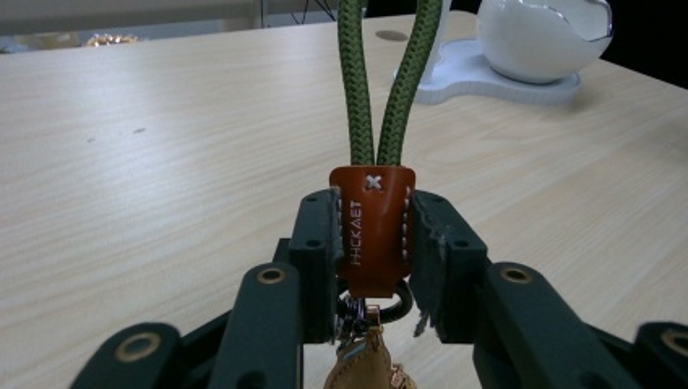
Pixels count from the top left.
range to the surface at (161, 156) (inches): 9.8
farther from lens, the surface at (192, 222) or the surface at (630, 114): surface at (630, 114)
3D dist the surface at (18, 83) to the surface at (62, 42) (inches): 75.7
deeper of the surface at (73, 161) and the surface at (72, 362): surface at (73, 161)
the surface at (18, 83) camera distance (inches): 12.1
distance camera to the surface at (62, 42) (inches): 68.2
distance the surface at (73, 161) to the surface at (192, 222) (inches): 4.2
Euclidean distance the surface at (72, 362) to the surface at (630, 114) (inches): 20.2
